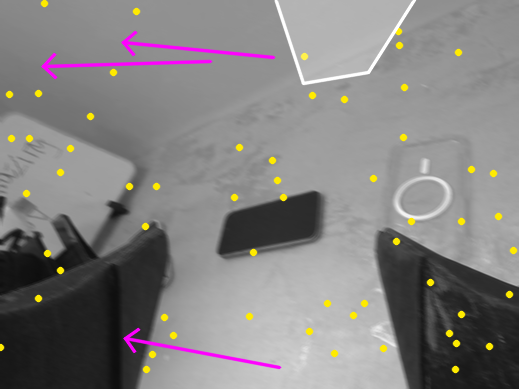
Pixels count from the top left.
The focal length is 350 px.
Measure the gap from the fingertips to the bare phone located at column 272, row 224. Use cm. about 29.2 centimeters
